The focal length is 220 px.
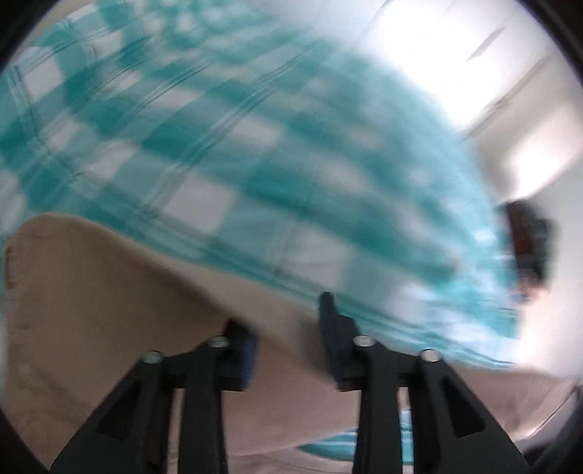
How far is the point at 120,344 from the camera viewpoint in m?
0.165

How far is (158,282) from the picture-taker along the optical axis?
0.202 m

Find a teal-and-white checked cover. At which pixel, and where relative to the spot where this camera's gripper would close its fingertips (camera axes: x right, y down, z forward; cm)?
(226, 146), offset (-9.6, -18.1, 18.6)

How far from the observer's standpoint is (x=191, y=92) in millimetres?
338

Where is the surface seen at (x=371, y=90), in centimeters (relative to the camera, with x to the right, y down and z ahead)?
(29.9, -54.3, 64.1)

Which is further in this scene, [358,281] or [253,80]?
[253,80]

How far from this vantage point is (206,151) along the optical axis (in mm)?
299

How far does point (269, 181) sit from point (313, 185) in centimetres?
7.2

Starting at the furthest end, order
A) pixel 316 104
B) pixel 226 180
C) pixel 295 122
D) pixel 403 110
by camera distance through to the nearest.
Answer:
pixel 403 110 > pixel 316 104 > pixel 295 122 > pixel 226 180

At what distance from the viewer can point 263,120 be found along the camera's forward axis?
37.2 centimetres

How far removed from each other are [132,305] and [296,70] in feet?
2.247

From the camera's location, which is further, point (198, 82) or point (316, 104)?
point (316, 104)

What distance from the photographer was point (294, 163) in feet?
1.149

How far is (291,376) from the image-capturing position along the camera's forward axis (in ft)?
0.723

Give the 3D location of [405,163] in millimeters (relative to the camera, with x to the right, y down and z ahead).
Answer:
(291, -194, 486)

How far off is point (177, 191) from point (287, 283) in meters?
0.182

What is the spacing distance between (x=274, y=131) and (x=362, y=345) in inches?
15.03

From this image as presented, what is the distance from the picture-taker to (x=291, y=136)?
0.377 m
